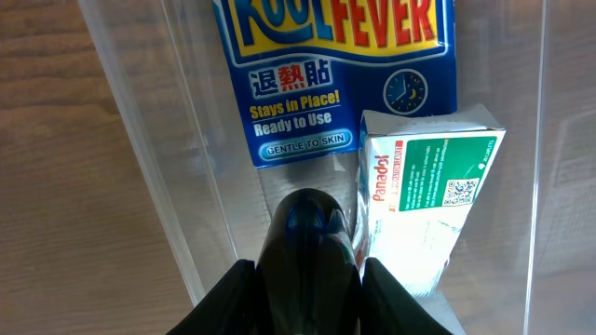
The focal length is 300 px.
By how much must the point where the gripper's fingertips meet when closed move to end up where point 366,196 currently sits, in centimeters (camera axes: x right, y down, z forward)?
(3.1, -2.1, 4.0)

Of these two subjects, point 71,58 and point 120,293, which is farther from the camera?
point 120,293

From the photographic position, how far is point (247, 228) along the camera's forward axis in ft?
0.649

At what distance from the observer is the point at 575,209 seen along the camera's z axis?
0.193 metres

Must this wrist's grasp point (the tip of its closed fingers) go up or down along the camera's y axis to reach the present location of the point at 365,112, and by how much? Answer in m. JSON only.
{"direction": "up", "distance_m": 0.058}

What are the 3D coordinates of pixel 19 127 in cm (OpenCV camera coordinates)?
(-16.8, -2.5, 17.8)

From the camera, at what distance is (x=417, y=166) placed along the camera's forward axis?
0.396 ft

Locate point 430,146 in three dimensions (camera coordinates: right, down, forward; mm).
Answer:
(50, -8, 116)

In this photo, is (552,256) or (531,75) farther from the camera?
(552,256)

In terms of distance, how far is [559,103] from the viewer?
0.565ft

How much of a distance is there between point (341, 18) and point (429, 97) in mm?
54

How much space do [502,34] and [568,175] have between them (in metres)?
0.099

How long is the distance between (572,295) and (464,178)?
0.584ft

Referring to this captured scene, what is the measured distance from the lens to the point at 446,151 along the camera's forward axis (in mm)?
117

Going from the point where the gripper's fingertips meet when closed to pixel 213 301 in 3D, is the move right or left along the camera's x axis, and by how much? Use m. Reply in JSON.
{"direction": "left", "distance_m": 0.018}

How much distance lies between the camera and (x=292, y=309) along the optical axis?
7.5cm

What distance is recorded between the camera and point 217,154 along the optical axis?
0.599 ft

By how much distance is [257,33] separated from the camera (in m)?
0.130

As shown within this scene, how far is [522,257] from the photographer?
20.4cm

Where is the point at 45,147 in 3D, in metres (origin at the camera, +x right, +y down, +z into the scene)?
(-0.155, -0.013, 0.182)

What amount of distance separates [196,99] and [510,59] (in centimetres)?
17.7

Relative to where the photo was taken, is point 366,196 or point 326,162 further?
point 326,162

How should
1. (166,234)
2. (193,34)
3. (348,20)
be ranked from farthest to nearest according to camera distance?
(166,234) → (193,34) → (348,20)

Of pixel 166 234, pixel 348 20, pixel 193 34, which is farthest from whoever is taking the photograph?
pixel 166 234

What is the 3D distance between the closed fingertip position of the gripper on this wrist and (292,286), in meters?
0.017

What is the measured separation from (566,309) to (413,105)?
20.7 centimetres

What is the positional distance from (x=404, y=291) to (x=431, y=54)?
0.108 m
